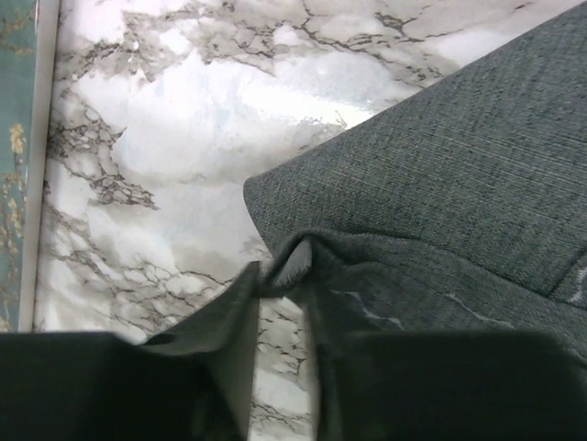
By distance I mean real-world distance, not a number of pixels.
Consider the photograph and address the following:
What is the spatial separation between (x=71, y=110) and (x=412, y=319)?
274mm

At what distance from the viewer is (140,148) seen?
240mm

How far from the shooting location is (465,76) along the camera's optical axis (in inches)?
5.20

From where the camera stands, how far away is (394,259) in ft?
0.485

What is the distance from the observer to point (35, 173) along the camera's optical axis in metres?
0.290

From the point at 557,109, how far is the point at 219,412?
13.8 cm

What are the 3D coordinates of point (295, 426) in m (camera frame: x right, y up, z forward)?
(0.000, -0.129, 0.226)

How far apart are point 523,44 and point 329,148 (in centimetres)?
7.9

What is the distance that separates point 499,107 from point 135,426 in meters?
0.139

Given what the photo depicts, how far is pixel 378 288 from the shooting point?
15.4 centimetres

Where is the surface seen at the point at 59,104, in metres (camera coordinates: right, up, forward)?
(-0.180, 0.089, 0.270)

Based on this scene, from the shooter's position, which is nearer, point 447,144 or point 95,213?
point 447,144

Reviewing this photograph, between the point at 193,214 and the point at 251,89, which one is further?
the point at 193,214

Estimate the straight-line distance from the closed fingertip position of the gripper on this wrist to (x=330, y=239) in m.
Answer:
0.025

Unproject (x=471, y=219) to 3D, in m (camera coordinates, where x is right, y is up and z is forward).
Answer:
(0.065, 0.001, 0.132)

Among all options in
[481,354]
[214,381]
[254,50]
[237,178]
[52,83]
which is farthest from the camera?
[52,83]

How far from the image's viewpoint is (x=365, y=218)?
0.488 feet

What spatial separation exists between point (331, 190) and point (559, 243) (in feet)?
0.273

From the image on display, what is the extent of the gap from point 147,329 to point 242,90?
192 millimetres

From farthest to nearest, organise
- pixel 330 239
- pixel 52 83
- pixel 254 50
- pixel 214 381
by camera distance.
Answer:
1. pixel 52 83
2. pixel 254 50
3. pixel 330 239
4. pixel 214 381

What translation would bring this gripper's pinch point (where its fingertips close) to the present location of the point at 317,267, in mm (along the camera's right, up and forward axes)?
(16, 0, 10)

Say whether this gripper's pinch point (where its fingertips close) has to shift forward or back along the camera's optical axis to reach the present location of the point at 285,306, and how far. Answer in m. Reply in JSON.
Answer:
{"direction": "forward", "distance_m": 0.062}

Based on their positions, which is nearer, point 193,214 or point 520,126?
point 520,126

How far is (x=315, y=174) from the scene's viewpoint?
15.3 centimetres

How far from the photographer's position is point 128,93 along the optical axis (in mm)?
235

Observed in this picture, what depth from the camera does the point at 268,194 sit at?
0.163 metres

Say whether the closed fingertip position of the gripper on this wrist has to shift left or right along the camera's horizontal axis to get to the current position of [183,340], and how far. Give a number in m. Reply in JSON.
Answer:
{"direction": "left", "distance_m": 0.017}
